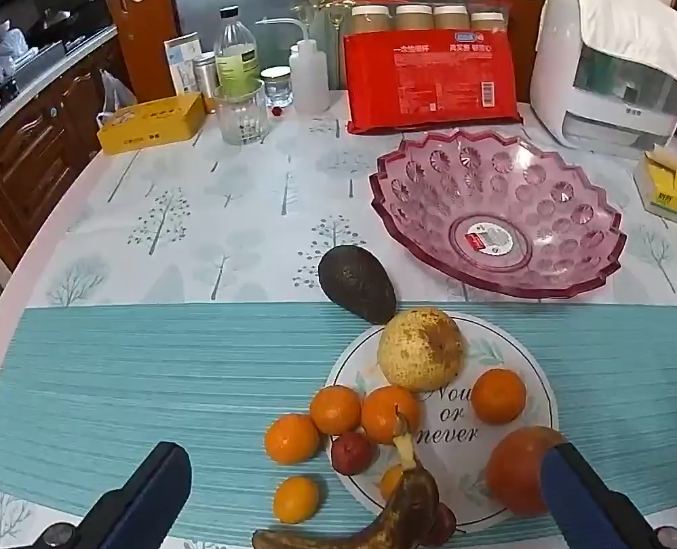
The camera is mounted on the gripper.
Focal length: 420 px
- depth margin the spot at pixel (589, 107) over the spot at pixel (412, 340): 22.2 centimeters.
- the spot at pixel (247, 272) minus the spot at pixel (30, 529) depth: 18.8 centimeters.
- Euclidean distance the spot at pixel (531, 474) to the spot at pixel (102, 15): 239.7 centimeters.
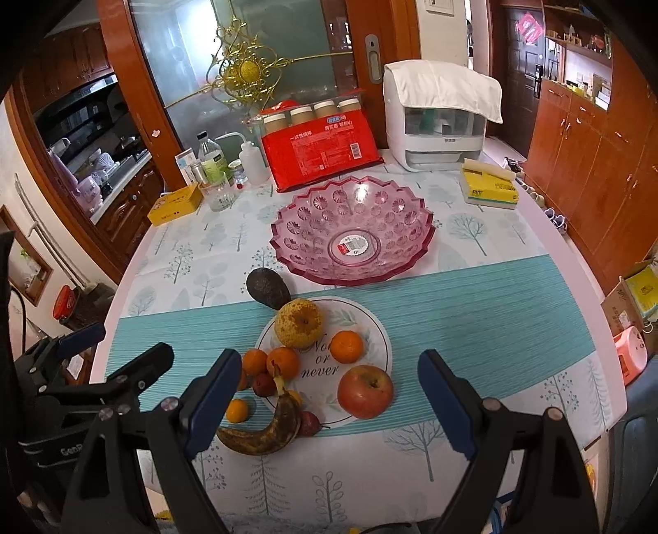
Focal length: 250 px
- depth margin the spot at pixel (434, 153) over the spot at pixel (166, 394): 21.6 centimeters.
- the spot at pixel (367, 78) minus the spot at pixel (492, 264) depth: 14.5 centimeters.
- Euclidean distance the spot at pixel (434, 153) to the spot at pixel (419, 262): 34.8 centimeters.
